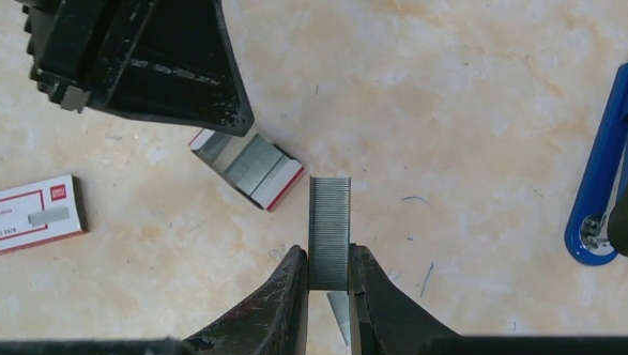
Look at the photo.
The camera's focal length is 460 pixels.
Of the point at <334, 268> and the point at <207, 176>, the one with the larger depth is the point at <207, 176>.
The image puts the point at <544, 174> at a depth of 31.8 cm.
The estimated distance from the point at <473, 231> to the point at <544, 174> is 6.7 cm.
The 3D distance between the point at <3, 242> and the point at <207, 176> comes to 13.4 cm.
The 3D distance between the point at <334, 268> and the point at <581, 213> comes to 24.2 cm.
